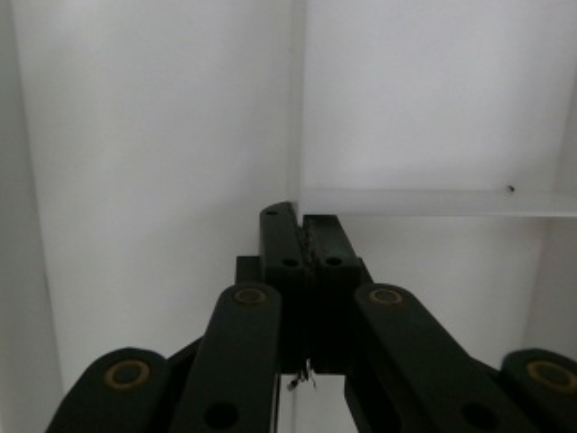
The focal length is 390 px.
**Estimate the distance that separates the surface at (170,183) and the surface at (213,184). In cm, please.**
~1.9 centimeters

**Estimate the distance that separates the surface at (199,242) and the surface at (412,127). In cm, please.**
~10.3 centimeters

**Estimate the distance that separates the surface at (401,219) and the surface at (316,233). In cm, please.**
~8.7 centimeters

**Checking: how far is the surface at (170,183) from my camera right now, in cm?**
The depth is 16.5 centimeters.

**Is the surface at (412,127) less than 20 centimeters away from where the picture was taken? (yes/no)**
Yes.

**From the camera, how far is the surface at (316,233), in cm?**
Maybe 9.7 centimeters.

